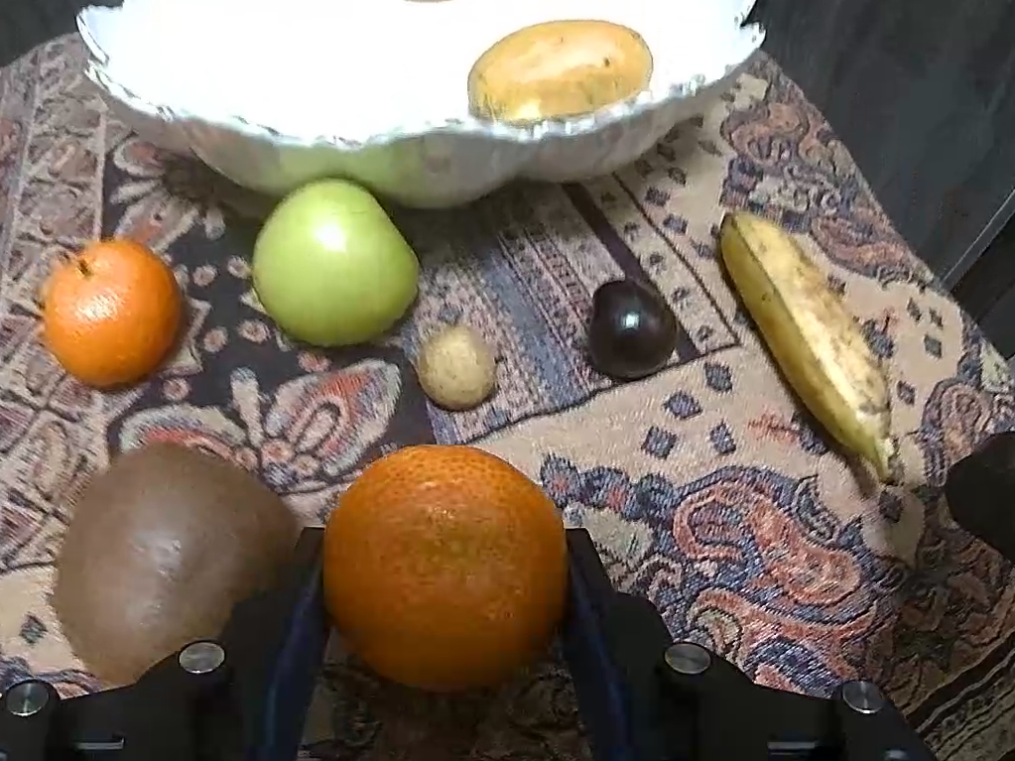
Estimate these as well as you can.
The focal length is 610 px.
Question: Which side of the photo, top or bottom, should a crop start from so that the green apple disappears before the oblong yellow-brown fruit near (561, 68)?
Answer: Bottom

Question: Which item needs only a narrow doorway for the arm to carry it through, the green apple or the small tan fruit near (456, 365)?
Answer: The small tan fruit

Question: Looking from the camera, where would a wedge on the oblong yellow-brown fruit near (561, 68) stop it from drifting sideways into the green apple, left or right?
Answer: Left

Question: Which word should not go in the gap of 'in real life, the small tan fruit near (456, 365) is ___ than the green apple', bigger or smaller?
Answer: Bigger

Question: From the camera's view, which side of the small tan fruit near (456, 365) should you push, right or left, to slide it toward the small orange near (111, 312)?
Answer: Right

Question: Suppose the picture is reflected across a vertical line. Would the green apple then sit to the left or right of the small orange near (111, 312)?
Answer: Left

